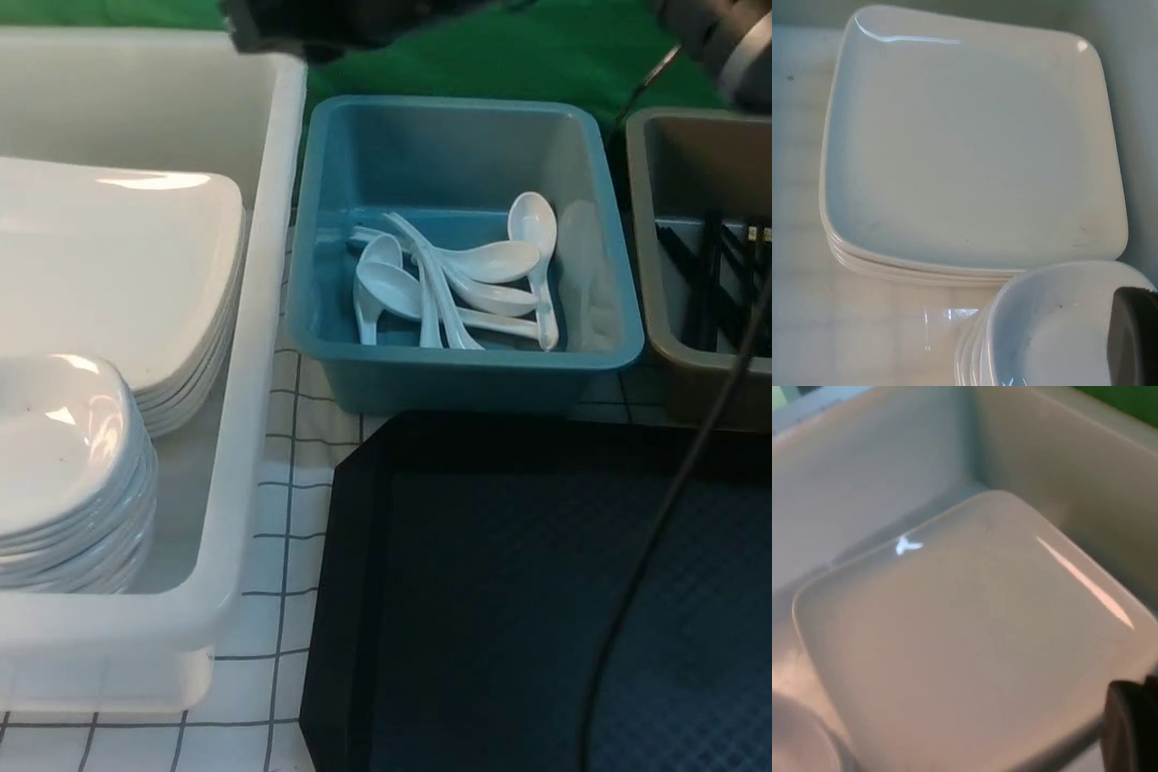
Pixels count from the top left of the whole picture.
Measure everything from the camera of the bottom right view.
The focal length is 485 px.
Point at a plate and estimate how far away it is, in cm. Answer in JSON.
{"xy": [966, 632], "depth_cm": 38.9}
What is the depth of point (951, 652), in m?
0.380
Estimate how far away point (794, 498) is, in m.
0.447
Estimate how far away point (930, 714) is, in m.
0.351
